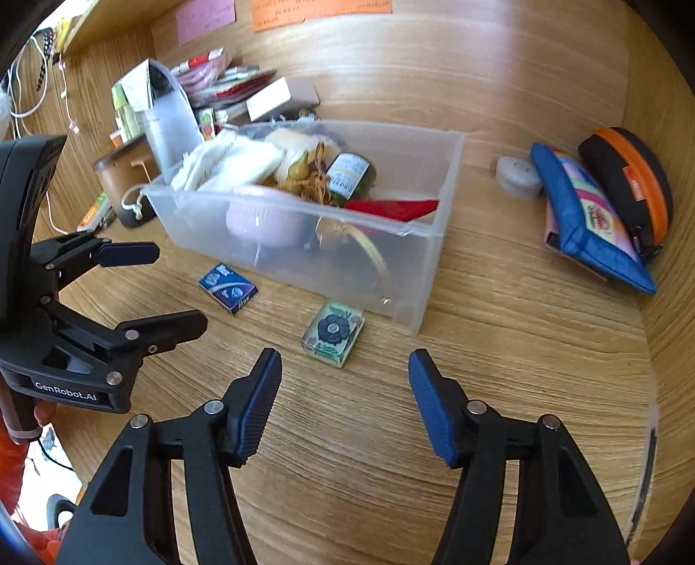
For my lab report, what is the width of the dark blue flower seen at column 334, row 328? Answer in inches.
0.7
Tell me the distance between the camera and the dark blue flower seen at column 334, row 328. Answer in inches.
6.0
